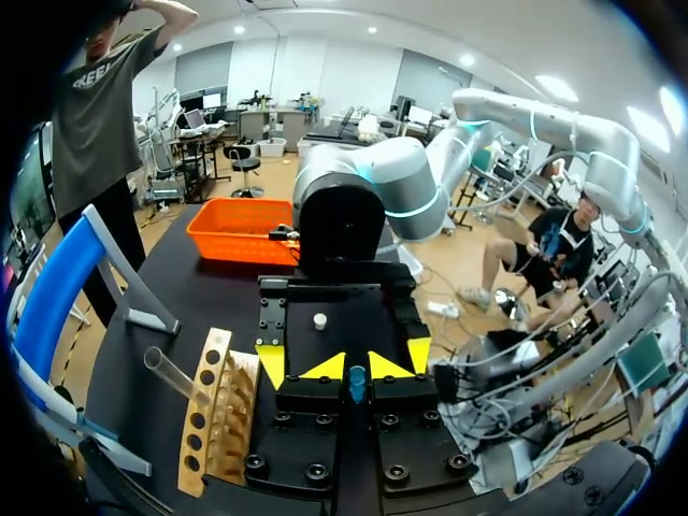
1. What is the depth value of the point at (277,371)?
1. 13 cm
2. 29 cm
1
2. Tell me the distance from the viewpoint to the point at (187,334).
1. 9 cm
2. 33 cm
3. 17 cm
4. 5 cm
2
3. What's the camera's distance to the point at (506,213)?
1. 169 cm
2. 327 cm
2
